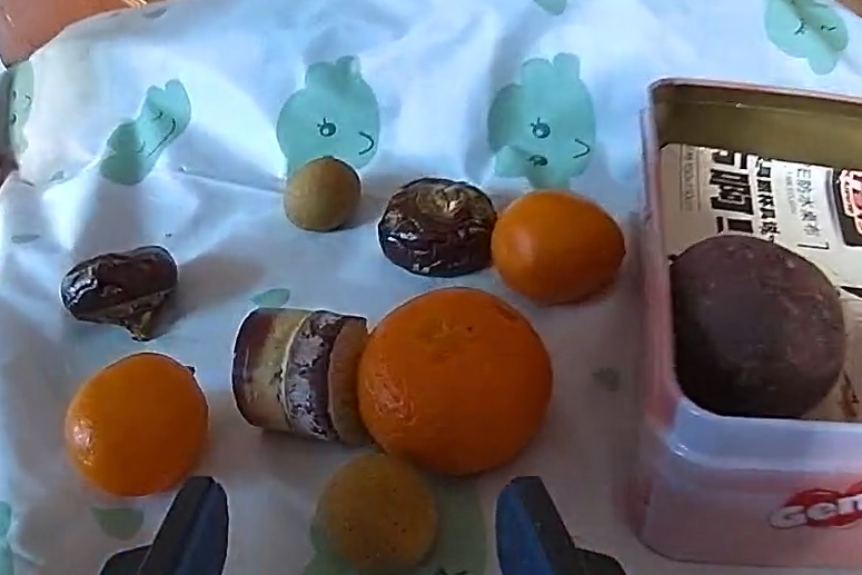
Prompt: To move the pink box at (729,492) farther from the frame's centre, would a left or right pan of the camera help?
Response: left

Prompt: Placing a thin print of this photo face down on a lightbox and looking down through the paper, which side would the pink box at (729,492) appear on: right or left?
Response: left

